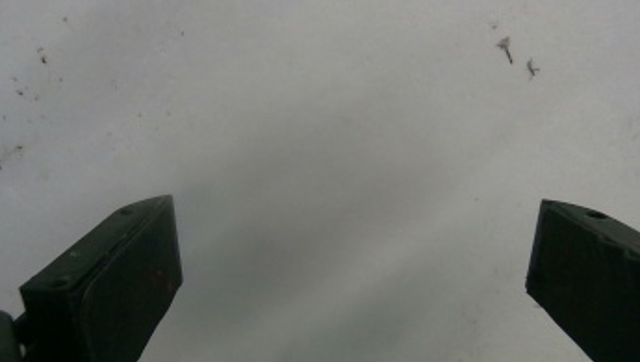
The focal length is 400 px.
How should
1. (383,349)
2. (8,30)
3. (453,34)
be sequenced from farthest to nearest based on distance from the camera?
(383,349)
(453,34)
(8,30)

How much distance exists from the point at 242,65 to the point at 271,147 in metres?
0.023

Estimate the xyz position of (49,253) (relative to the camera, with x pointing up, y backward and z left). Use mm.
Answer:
(-20, -107, 74)

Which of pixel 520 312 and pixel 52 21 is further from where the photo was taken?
pixel 520 312

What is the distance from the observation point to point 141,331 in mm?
74

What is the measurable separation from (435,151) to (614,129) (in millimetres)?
63

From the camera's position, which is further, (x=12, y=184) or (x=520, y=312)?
(x=520, y=312)

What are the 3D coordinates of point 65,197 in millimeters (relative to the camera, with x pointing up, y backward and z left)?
(-4, -104, 67)

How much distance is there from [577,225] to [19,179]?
128 millimetres

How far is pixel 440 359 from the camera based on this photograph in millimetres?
147

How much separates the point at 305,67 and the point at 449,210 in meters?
0.064

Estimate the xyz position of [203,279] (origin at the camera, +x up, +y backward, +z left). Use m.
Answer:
(-0.029, -0.119, 0.035)

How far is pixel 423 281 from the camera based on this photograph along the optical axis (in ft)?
0.441

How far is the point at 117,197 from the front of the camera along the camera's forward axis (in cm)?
10.6

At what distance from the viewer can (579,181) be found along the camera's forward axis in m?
0.135

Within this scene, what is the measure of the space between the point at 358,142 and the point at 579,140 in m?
0.074

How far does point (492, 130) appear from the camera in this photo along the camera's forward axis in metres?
0.122

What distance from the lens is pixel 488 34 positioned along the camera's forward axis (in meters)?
0.113

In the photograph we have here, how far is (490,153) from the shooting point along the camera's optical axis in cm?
12.5

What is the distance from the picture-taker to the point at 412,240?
129mm

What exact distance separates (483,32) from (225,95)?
72mm

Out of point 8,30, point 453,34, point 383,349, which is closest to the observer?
point 8,30

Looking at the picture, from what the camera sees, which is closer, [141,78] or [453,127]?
[141,78]
